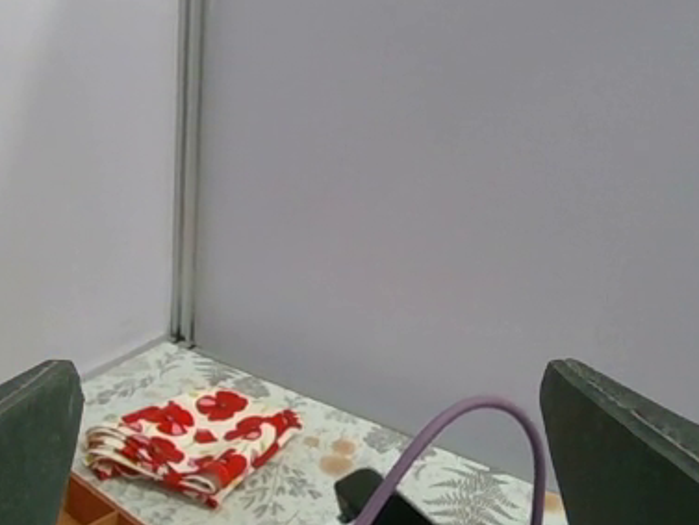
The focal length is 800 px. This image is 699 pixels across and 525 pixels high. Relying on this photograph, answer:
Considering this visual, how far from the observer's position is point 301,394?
1.16 meters

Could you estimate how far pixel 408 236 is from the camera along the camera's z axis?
39.51 inches

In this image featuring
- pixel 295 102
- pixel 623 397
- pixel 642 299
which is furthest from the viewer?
pixel 295 102

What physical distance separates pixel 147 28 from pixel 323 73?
0.24 metres

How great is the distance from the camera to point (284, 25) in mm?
1012

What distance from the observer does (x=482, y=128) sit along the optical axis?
36.12 inches

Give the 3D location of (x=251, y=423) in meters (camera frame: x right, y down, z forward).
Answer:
(-0.114, 0.186, 0.917)

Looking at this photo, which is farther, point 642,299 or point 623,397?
point 642,299

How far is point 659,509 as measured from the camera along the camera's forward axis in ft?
0.33

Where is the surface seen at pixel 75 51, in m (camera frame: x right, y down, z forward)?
(-0.324, -0.249, 0.930)

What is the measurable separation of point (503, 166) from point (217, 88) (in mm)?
419

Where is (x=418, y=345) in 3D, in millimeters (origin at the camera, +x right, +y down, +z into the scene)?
(88, 108, 1037)

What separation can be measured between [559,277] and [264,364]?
1.539 ft

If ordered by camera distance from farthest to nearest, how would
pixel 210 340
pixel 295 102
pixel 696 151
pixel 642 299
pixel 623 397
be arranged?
pixel 210 340 > pixel 295 102 > pixel 642 299 > pixel 696 151 > pixel 623 397

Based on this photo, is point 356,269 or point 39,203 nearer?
point 39,203

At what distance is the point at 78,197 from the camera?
991 mm

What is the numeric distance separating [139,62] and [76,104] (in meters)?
0.12

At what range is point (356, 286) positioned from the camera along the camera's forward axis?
1.06 metres

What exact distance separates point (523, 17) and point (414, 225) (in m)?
0.28

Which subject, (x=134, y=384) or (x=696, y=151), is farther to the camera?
(x=134, y=384)

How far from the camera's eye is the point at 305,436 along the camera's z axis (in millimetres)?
968

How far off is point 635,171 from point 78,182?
0.65 meters

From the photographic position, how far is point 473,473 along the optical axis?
3.068ft
